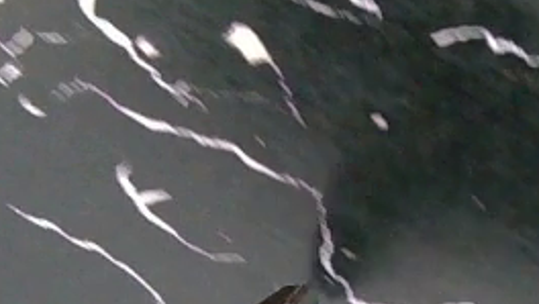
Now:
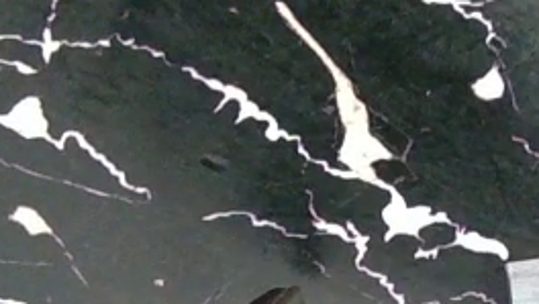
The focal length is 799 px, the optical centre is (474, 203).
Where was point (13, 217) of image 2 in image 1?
[230, 40]
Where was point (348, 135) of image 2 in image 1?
out of view
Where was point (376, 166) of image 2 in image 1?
out of view
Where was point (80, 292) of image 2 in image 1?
[295, 133]
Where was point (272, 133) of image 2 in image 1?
out of view
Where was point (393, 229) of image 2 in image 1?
out of view
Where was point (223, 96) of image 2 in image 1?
out of view
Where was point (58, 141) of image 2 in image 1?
out of view
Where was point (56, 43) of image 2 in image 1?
out of view
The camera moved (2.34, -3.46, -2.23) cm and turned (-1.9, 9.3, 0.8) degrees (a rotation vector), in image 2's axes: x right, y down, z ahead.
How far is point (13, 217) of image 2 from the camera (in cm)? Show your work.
In image 1: (230, 40)
Lens distortion: too large to triangulate
Depth ≈ 15.0 cm
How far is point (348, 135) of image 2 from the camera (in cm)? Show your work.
In image 1: out of view, so can't triangulate
Depth ≈ 14.7 cm
